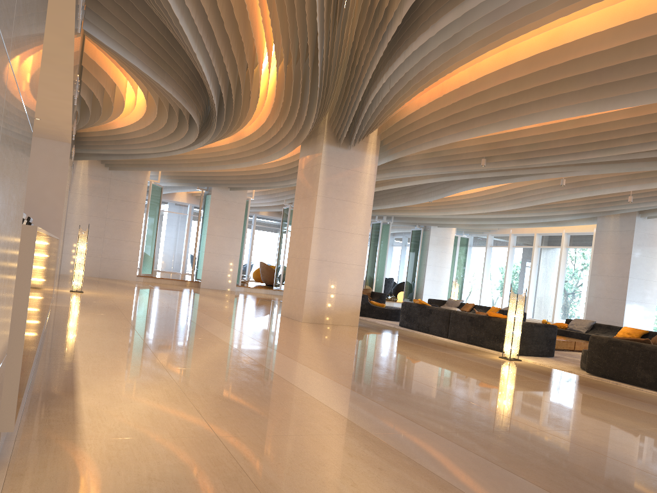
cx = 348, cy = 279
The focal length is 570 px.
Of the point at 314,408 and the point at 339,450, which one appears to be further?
the point at 314,408

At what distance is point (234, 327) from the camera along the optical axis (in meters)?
8.91

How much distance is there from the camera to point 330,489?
8.69 ft

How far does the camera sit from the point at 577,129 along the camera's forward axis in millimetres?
9413

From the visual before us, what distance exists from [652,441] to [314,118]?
690cm

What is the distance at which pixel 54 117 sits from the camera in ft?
24.4

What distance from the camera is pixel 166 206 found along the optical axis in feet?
86.8

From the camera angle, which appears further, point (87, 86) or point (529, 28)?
point (87, 86)

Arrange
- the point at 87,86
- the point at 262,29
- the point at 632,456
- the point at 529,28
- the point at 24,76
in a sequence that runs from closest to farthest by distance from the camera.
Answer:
the point at 24,76
the point at 632,456
the point at 529,28
the point at 262,29
the point at 87,86

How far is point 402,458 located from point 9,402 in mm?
2001

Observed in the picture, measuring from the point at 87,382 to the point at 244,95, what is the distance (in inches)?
347

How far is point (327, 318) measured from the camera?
11.4 meters

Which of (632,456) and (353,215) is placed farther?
(353,215)

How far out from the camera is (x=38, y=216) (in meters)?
9.07

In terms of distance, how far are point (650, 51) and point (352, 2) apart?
11.5ft

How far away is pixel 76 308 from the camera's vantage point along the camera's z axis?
886 centimetres

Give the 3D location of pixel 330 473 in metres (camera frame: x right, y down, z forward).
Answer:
(-0.09, 0.98, 2.86)

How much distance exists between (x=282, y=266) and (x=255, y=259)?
24.6 ft

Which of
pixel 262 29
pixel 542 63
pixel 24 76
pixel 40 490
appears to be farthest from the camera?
pixel 262 29

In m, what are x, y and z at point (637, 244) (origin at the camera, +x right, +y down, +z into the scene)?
(7.78, -0.93, 15.30)

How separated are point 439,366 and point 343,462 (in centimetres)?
437

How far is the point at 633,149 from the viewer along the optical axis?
9.07 m

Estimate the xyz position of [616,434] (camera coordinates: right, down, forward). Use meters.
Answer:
(2.14, 1.24, 4.54)
